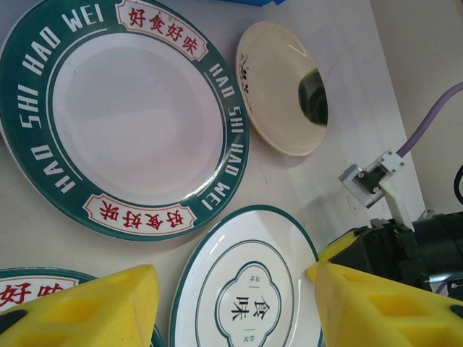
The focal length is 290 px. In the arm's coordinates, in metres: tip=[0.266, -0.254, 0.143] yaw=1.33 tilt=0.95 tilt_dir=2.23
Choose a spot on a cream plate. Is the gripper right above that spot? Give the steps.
Cream plate: at (277, 71)
Going straight down, the gripper lands at: (112, 262)
Error right in the image: about 0.163 m
Error up in the image: about 0.204 m
Image right, in the arm's axes = (cos(yaw), sin(yaw)) = (cos(1.33), sin(1.33)) = (0.238, 0.971)
Image up, in the arm's axes = (-sin(yaw), cos(yaw)) = (-0.971, 0.238)
Move = error right * image right + error up * image up = 0.163 * (0.238, 0.971) + 0.204 * (-0.971, 0.238) = (-0.159, 0.207) m
Goal = tip + move = (0.266, -0.254) + (-0.159, 0.207) = (0.107, -0.047) m
Distance to move = sqrt((-0.159)^2 + 0.207^2) = 0.261 m
Lined up (within 0.02 m)? 0.261 >= 0.02, so no
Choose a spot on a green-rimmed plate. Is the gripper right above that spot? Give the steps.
Green-rimmed plate: at (123, 110)
Going straight down, the gripper lands at: (112, 262)
Error right in the image: about -0.004 m
Error up in the image: about 0.105 m
Image right, in the arm's axes = (cos(yaw), sin(yaw)) = (cos(1.33), sin(1.33)) = (0.238, 0.971)
Image up, in the arm's axes = (-sin(yaw), cos(yaw)) = (-0.971, 0.238)
Move = error right * image right + error up * image up = -0.004 * (0.238, 0.971) + 0.105 * (-0.971, 0.238) = (-0.103, 0.021) m
Goal = tip + move = (0.266, -0.254) + (-0.103, 0.021) = (0.163, -0.233) m
Distance to move = sqrt((-0.103)^2 + 0.021^2) = 0.105 m
Lined up (within 0.02 m)? 0.105 >= 0.02, so no
